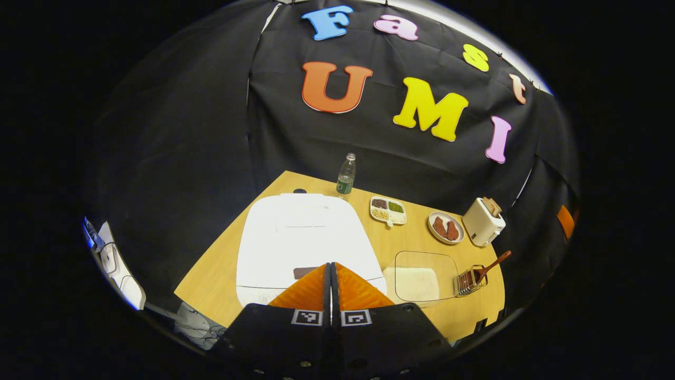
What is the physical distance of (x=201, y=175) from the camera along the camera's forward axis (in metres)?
0.547

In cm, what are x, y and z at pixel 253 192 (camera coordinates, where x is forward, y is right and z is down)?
(89.8, -48.3, 1.3)

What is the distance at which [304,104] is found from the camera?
0.631 meters

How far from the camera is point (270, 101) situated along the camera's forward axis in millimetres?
619

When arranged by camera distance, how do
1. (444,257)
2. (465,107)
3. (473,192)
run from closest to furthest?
(444,257) → (465,107) → (473,192)

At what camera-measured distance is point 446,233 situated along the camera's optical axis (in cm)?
50.2

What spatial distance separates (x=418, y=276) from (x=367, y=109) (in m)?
0.706

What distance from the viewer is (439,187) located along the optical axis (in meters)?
0.738

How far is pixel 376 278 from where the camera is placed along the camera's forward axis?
20.3 cm

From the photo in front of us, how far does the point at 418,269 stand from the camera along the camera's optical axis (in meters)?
0.375

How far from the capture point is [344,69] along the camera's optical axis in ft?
1.767

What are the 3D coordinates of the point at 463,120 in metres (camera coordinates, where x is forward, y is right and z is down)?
(0.552, 0.600, -0.379)

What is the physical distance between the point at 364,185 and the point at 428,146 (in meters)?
0.379

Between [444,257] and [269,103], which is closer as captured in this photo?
[444,257]

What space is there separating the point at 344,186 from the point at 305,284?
1.609 feet

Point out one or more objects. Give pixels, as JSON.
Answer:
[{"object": "rice cooker", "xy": [300, 237]}]

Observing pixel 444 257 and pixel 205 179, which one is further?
pixel 205 179

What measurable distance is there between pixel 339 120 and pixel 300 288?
70.3 centimetres
